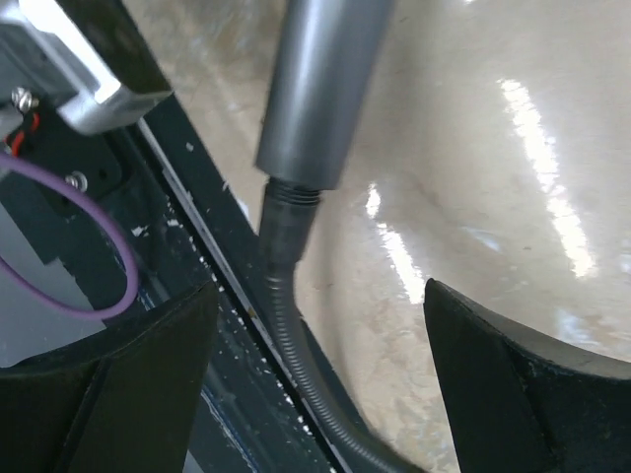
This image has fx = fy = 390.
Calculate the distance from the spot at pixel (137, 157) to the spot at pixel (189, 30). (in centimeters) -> 8.2 cm
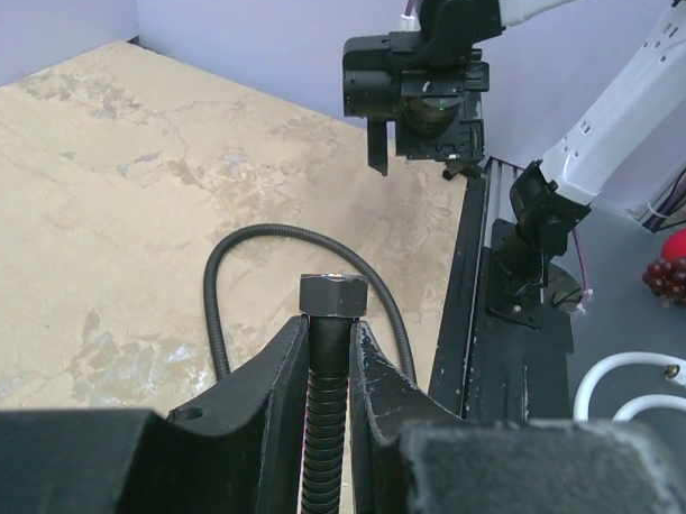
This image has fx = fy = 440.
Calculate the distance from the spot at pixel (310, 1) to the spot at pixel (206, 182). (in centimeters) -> 38.5 cm
